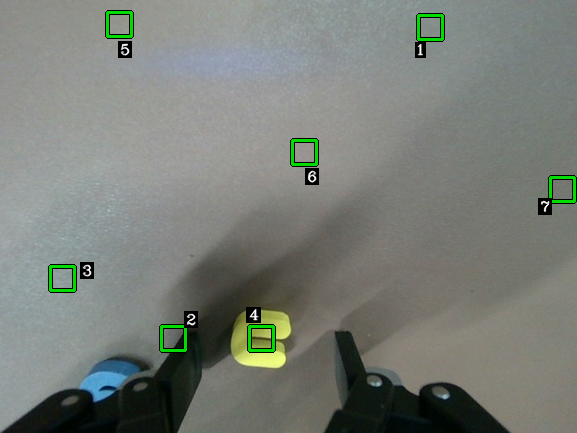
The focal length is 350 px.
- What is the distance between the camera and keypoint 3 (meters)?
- Approximately 0.142m.
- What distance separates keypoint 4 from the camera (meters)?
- Approximately 0.153m.
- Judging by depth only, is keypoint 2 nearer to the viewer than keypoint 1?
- No.
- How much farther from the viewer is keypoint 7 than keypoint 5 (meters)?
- Approximately 0.027m.
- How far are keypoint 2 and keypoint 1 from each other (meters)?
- Approximately 0.163m.
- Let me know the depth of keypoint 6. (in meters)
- Approximately 0.136m.
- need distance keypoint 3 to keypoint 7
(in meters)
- Approximately 0.213m.
